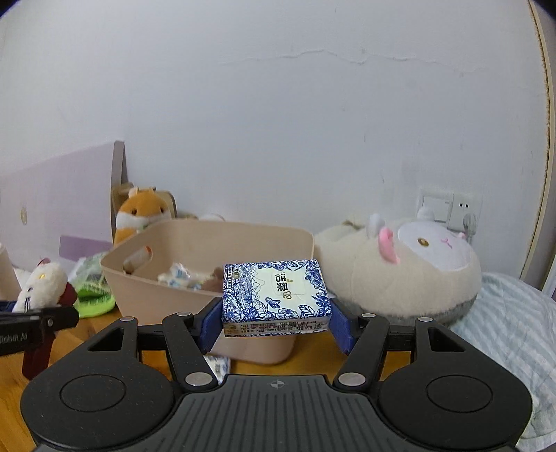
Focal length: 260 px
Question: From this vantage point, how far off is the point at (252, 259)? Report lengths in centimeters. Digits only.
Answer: 46.3

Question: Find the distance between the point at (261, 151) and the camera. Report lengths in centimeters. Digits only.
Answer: 56.6

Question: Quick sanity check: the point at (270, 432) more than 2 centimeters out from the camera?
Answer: Yes.

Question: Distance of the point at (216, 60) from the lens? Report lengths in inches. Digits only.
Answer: 19.6

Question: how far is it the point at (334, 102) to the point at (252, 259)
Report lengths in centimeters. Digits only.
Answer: 37.0

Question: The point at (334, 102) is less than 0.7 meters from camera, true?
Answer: Yes.

